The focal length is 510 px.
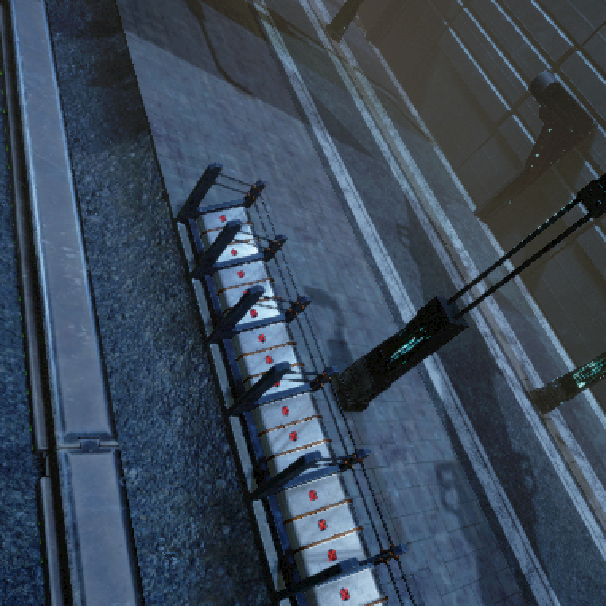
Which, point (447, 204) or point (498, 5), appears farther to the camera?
point (498, 5)

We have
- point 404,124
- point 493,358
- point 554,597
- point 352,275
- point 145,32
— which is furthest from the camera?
point 404,124

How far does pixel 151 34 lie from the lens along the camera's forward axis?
493 inches

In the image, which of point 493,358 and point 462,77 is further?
point 462,77

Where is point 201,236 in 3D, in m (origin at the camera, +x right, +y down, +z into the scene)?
(-1.64, -1.04, 8.64)

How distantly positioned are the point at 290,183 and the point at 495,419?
725 centimetres

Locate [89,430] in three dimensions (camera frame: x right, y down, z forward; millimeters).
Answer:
(-2496, 1527, 5991)

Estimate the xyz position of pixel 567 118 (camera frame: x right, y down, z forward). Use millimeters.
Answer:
(8796, -6002, 17296)

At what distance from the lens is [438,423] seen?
9.83m

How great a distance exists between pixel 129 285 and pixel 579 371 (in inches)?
437

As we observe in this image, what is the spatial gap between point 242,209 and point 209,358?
2811 mm

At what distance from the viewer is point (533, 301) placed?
18677 mm

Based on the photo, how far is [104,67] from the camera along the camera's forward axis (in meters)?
11.5

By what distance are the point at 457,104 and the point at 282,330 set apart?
19.4m

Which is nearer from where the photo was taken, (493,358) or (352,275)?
(352,275)

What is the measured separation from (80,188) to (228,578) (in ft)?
23.0

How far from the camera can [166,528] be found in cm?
623

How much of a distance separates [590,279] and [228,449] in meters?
15.7

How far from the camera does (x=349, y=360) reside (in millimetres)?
9347

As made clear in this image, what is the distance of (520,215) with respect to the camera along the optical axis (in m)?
19.9

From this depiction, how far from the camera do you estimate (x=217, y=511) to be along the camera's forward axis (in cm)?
632

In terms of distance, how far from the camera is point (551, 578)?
8.91 m

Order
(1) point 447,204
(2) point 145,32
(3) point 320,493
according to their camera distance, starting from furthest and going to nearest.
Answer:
(1) point 447,204, (2) point 145,32, (3) point 320,493
